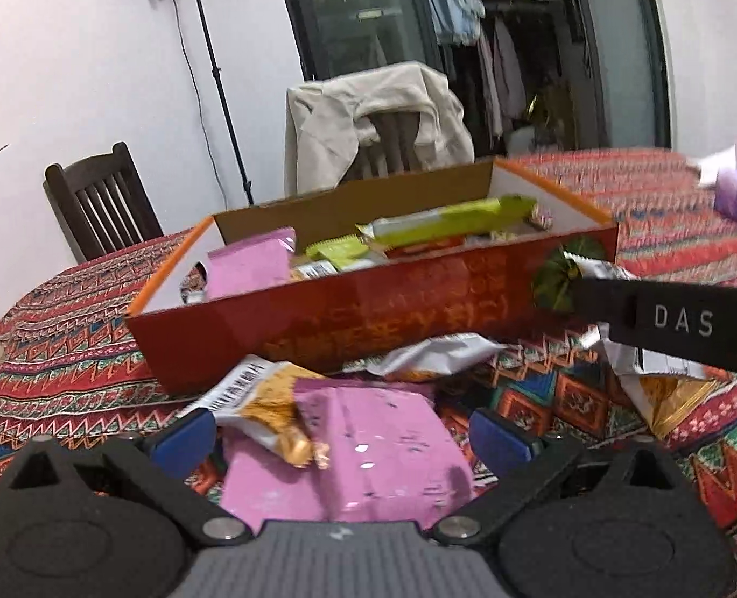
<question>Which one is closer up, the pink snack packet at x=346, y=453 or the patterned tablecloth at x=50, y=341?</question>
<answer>The pink snack packet</answer>
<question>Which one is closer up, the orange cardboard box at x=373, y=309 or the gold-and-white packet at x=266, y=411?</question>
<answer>The gold-and-white packet</answer>
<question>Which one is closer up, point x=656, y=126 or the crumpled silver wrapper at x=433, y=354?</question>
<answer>The crumpled silver wrapper at x=433, y=354</answer>
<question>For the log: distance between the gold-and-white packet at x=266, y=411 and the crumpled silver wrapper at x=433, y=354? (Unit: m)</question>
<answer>0.088 meters</answer>
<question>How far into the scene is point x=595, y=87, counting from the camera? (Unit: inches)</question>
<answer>75.6 inches</answer>
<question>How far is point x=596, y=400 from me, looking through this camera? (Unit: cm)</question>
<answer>19.5 centimeters</answer>
